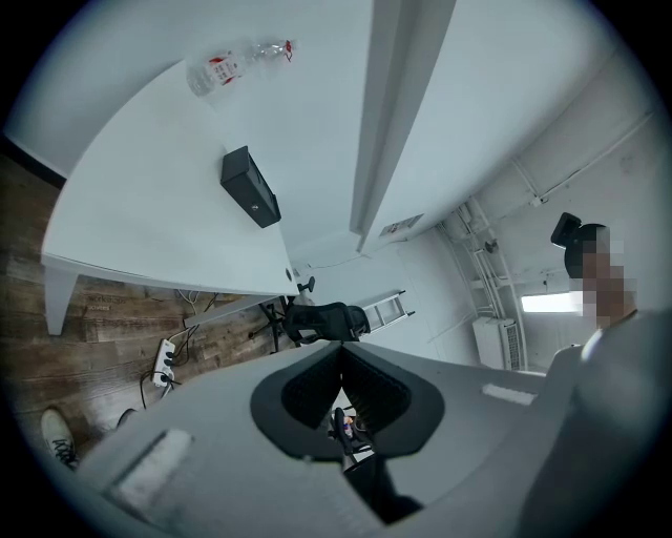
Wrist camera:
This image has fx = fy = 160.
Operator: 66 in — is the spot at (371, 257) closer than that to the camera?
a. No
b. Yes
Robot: a. No
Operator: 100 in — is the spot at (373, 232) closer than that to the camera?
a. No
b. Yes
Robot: b. Yes
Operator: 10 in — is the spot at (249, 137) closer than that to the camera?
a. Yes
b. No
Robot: b. No
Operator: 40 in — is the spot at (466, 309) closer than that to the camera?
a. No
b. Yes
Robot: a. No
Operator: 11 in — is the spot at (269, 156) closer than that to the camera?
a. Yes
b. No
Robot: b. No
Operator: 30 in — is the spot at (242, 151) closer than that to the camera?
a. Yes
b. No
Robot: a. Yes
